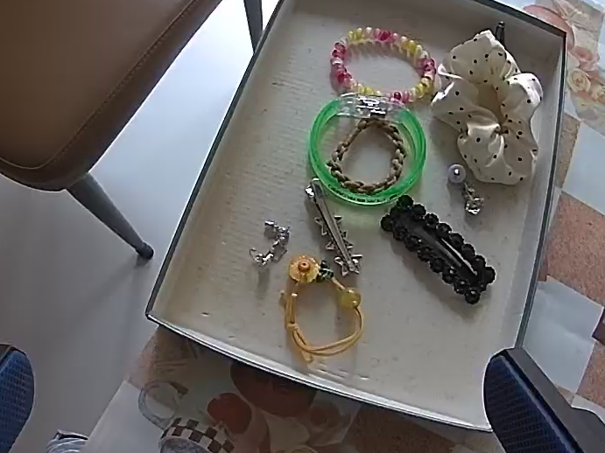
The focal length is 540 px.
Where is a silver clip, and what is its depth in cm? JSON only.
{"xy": [329, 226], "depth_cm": 32.8}
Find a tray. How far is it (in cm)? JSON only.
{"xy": [422, 352], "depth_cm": 30.9}
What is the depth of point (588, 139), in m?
0.354
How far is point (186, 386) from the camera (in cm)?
30.8
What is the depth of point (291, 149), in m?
0.355
